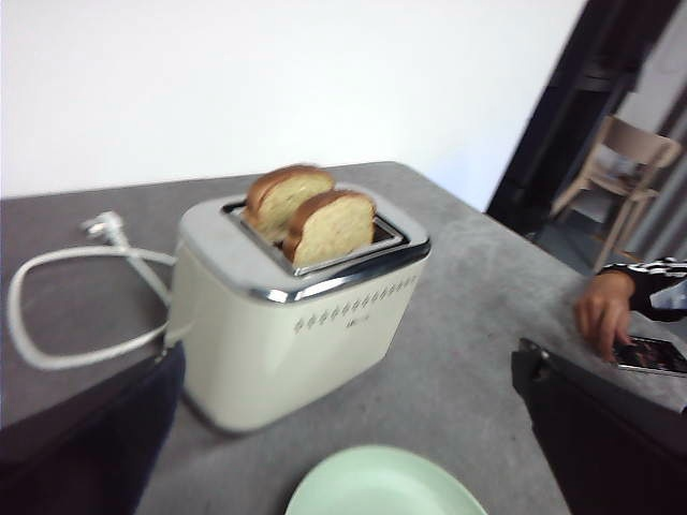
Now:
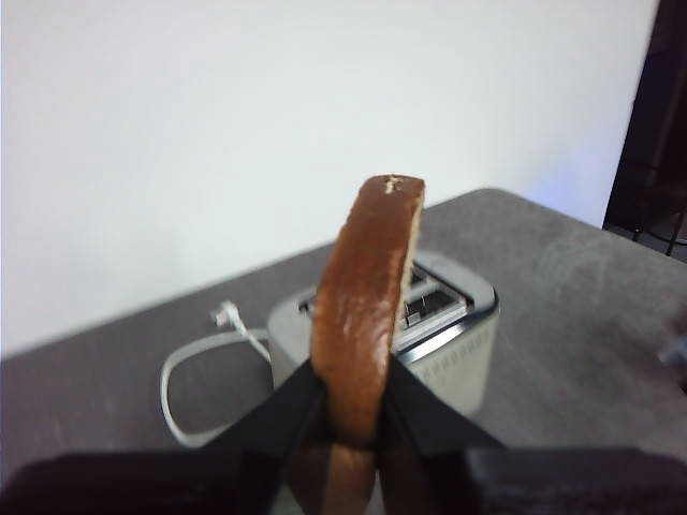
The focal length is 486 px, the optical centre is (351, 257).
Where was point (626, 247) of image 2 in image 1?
[512, 238]
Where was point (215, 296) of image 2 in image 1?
[87, 207]
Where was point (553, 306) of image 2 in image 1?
[450, 277]
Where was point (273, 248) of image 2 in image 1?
[167, 167]
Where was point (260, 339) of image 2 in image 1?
[145, 258]
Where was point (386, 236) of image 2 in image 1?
moved
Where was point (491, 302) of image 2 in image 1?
[424, 243]
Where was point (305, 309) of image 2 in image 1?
[228, 211]
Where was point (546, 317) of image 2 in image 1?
[444, 285]
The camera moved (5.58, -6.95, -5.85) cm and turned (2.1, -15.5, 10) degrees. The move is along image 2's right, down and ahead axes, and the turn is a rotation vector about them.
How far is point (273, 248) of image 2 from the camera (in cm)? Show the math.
Match in image 1: (167, 167)
Lens distortion: small
Corrected for the turn = (167, 167) rotated by (-2.1, 15.5, -10) degrees = (296, 210)
Shift in y = 210 - 248 = -38 px
Pixels from centre = 210 - 257 = -47 px
Depth = (focal length × move down - pixels from centre × move ahead) / shift = (486 × (-6.95) - (-47) × (-5.85)) / (-38) = (-3377.7 - 274.95) / (-38) = -3652.65 / (-38) = 96.1 cm
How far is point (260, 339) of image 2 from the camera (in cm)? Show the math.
Match in image 1: (145, 258)
Lens distortion: small
Corrected for the turn = (145, 258) rotated by (-2.1, 15.5, -10) degrees = (291, 297)
Shift in y = 297 - 339 = -42 px
Pixels from centre = 297 - 257 = 40 px
Depth = (focal length × move down - pixels from centre × move ahead) / shift = (486 × (-6.95) - 40 × (-5.85)) / (-42) = (-3377.7 - (-234)) / (-42) = -3143.7 / (-42) = 74.8 cm
